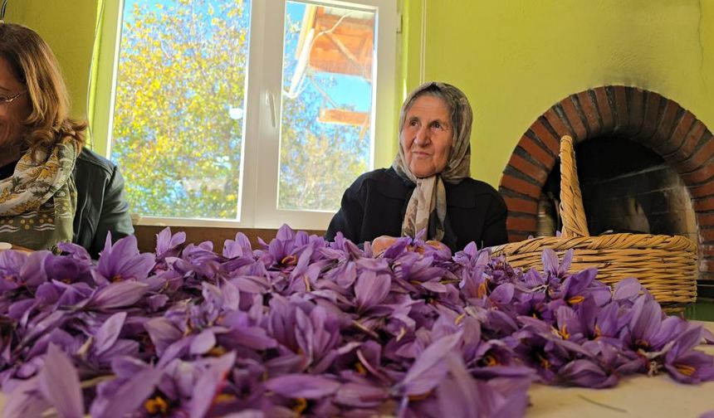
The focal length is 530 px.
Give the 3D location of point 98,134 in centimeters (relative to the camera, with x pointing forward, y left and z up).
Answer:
(191, 94, 27)

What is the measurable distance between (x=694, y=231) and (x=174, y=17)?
7.71ft

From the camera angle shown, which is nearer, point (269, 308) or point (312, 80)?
point (269, 308)

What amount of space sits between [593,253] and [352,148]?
58.5 inches

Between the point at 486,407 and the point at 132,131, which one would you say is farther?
the point at 132,131

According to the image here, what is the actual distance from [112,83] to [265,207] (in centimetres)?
72

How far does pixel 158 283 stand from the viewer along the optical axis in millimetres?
300

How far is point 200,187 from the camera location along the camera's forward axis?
6.64 ft

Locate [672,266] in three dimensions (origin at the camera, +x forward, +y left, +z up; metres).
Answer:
(0.81, -0.49, -0.09)

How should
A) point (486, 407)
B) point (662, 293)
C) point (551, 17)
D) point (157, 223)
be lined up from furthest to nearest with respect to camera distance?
1. point (551, 17)
2. point (157, 223)
3. point (662, 293)
4. point (486, 407)

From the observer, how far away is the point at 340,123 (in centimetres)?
217

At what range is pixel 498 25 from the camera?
2236mm

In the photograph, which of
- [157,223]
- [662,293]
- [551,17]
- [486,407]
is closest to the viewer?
[486,407]

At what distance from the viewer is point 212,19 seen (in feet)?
6.78

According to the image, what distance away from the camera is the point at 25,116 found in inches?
49.3

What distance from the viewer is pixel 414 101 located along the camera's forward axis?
1.48 meters

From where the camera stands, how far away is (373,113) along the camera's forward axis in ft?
7.20

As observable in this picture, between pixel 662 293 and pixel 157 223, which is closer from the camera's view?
pixel 662 293

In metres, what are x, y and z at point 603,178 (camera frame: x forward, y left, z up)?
(2.43, -1.14, 0.14)

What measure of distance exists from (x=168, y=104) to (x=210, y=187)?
0.35 m

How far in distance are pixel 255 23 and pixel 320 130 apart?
1.61 feet

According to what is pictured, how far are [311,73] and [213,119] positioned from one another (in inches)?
17.2

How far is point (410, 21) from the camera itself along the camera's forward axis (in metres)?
2.14
